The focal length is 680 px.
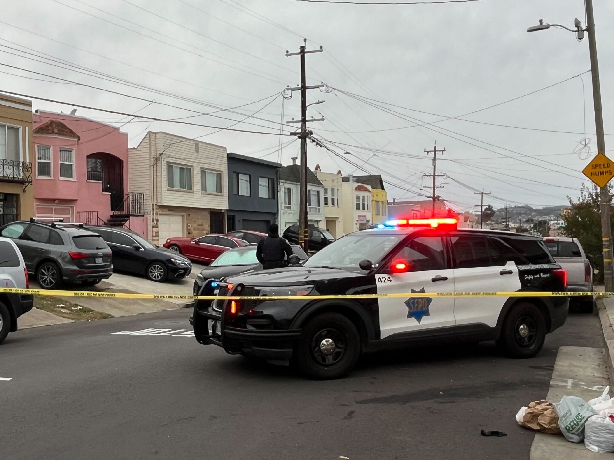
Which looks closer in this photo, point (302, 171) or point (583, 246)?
point (583, 246)

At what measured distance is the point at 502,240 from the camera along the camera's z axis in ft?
30.0

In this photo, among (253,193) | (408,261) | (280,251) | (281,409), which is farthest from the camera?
(253,193)

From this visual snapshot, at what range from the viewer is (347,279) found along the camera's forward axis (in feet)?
24.9

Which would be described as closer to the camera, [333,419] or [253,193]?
[333,419]

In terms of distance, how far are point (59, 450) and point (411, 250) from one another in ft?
15.0

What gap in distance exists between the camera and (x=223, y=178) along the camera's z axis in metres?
39.8

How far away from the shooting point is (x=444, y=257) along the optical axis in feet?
27.6

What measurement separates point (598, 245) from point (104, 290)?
1681 cm

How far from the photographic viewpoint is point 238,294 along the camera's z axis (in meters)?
7.38

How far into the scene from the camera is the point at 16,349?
10.1 meters

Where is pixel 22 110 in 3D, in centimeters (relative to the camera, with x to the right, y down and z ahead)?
(-1061, -446, 2539)

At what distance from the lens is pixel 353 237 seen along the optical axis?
894cm

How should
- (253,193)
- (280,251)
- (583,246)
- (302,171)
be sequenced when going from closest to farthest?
(280,251), (583,246), (302,171), (253,193)

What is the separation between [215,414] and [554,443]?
113 inches

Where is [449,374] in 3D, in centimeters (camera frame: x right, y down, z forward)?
(165, 167, 787)

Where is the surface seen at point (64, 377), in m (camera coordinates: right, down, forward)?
(-2.77, 1.68, 7.79)

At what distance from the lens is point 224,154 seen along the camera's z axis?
131ft

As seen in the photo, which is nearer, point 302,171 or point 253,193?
point 302,171

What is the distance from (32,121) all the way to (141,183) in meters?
8.55

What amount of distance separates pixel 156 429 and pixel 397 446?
6.52ft

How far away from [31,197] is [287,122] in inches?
542

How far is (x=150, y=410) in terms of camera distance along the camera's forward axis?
627 cm
